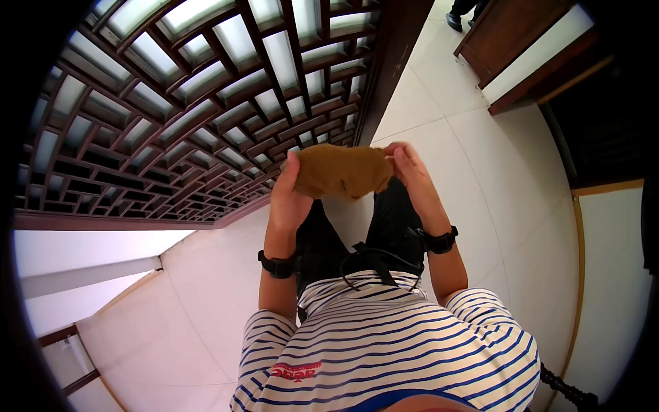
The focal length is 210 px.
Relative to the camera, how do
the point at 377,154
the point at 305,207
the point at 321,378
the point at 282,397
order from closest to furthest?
the point at 282,397, the point at 321,378, the point at 377,154, the point at 305,207

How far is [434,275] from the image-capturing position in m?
0.369

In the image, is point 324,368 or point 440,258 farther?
point 440,258

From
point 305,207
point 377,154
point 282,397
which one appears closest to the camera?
point 282,397

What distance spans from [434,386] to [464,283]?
25.7 centimetres

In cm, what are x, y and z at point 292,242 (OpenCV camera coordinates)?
(-6.8, 3.4, 32.2)

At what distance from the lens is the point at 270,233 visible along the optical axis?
0.973 ft

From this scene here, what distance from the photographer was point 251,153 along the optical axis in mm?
379

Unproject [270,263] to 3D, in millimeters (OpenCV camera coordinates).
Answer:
(-104, 68, 318)

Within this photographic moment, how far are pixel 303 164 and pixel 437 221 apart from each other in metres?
0.214

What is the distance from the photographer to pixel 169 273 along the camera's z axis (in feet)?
2.681

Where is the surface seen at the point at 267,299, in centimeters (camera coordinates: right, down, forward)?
(-11.9, 13.6, 33.6)

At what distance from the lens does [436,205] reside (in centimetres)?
29.5

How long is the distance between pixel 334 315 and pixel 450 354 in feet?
0.646

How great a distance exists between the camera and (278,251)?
31.1 centimetres

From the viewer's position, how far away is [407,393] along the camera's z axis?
0.457ft

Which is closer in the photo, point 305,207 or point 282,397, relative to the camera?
point 282,397

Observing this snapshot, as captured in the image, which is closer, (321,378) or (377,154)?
(321,378)

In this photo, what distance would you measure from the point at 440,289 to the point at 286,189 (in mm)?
334

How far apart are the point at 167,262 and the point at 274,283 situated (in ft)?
3.028

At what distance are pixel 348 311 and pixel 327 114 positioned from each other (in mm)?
356

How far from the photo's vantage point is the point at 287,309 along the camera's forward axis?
0.351 meters

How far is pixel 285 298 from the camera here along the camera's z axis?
344 millimetres
